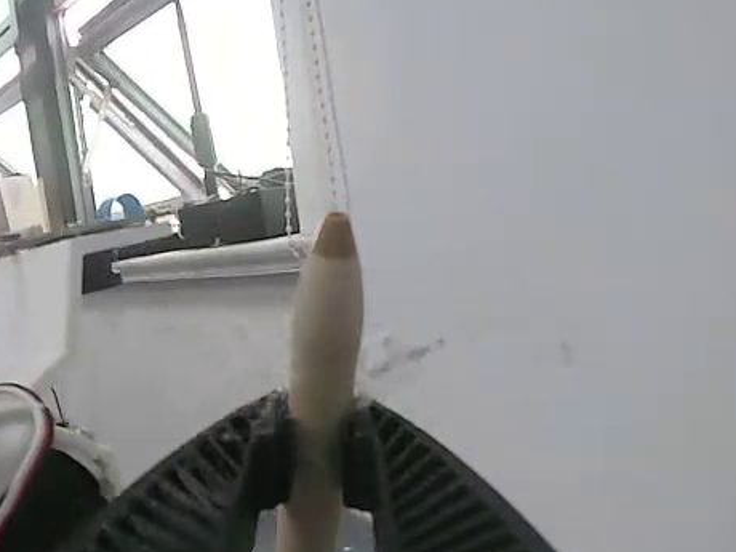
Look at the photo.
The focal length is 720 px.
how far apart the spot at pixel (296, 136) and the pen located at (320, 332)
Answer in millimetres. Roughly is fine. 574 mm.
Compute the depth of the pen located at (320, 332) in camera coordinates. Answer in millimetres. Roughly is fine. 119 mm.
dist the spot at pixel (586, 143) to the spot at pixel (130, 85) (millimetres)? Roughly is fine. 910 mm.
From this vantage point, how far off is the spot at pixel (703, 223) (millimetres)? Roughly is fine. 433 mm.
What's the length of the vector from the spot at pixel (559, 159) to the spot at pixel (428, 514) (millimetres)? Roughly is fine. 429 mm.
How far is it from the spot at pixel (703, 223) over to the spot at pixel (344, 252) (millimetres)? Roughly is fine. 378 mm.
